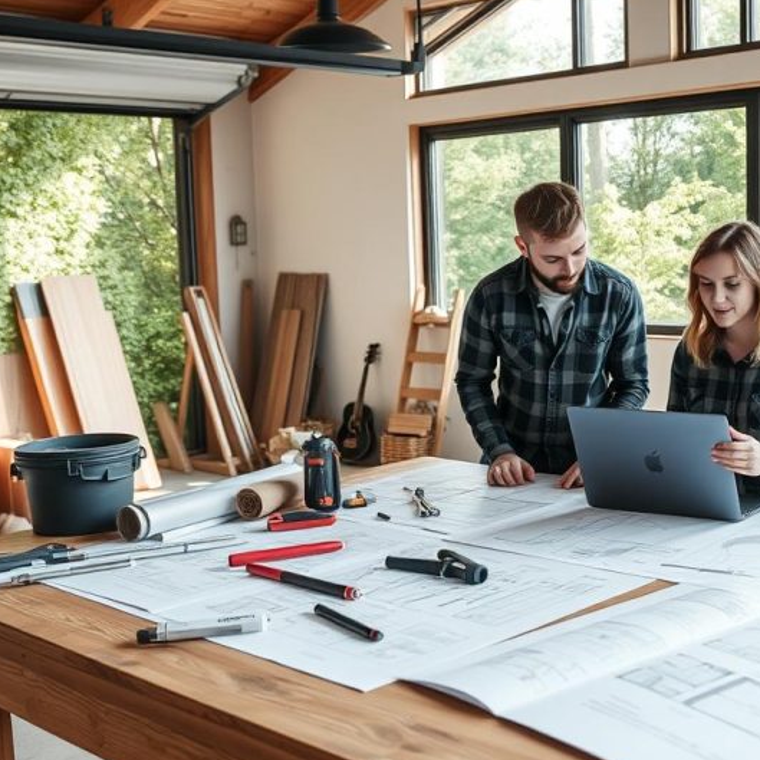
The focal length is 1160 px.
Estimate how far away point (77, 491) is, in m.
2.482
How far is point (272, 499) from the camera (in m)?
2.588
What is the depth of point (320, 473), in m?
2.639
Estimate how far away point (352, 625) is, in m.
1.772
